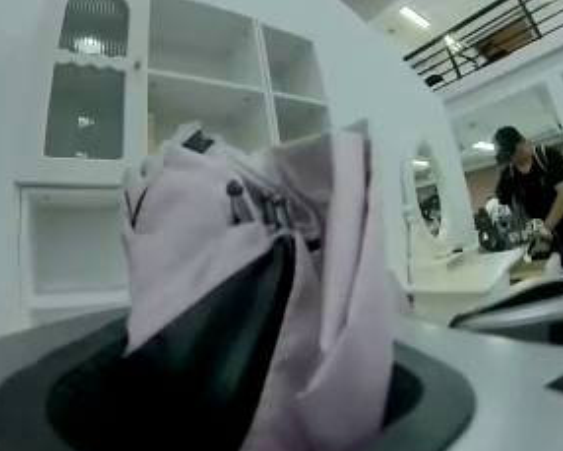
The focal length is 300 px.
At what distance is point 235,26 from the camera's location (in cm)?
89.7

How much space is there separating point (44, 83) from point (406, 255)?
167.4cm

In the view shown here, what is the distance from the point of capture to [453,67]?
3.507 meters

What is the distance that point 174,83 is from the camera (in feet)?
2.353

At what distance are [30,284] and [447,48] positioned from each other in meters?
4.883

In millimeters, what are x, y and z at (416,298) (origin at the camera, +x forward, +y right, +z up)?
(1458, 659, -368)

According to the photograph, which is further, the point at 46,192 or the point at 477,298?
the point at 477,298

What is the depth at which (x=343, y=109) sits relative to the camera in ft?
4.664

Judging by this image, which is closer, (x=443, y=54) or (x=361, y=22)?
(x=361, y=22)

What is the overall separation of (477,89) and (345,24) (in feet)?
9.207

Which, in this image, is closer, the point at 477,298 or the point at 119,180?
the point at 119,180

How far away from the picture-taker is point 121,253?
792 millimetres

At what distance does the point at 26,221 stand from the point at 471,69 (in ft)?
16.021

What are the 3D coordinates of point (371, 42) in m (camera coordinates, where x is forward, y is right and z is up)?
(1.757, 0.654, 1.201)

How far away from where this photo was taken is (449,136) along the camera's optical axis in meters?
2.197

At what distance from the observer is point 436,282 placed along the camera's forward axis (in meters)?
1.509

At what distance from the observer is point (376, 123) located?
1579 millimetres

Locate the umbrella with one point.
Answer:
(286,320)
